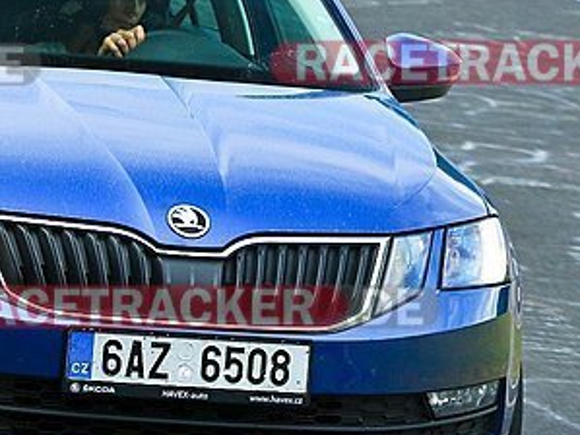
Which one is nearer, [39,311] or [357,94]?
[39,311]

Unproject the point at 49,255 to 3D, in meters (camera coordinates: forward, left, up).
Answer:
(10.09, 0.46, -0.07)

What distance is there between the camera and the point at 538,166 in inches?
894

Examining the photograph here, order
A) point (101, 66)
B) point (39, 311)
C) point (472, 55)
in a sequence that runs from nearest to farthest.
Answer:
point (39, 311), point (101, 66), point (472, 55)

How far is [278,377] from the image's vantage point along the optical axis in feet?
33.6

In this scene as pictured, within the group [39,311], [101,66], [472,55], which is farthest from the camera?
[472,55]

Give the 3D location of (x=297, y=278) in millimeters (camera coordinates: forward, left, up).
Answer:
(10375, -15, -120)

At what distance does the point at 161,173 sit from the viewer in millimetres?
10521

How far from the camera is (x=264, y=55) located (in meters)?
12.8

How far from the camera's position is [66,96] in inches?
450

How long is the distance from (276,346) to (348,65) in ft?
9.22

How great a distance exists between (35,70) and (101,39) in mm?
467

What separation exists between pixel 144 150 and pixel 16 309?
2.85ft

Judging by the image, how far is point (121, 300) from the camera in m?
10.0

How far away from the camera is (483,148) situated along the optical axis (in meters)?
23.1

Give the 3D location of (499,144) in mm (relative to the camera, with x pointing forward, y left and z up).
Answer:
(23416, -931, 323)

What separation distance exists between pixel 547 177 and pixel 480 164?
36 cm

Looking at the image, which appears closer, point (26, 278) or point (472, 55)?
point (26, 278)

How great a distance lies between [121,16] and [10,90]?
105cm

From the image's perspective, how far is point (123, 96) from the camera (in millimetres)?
11554

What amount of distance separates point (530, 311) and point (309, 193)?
22.5ft

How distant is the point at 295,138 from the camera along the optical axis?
449 inches
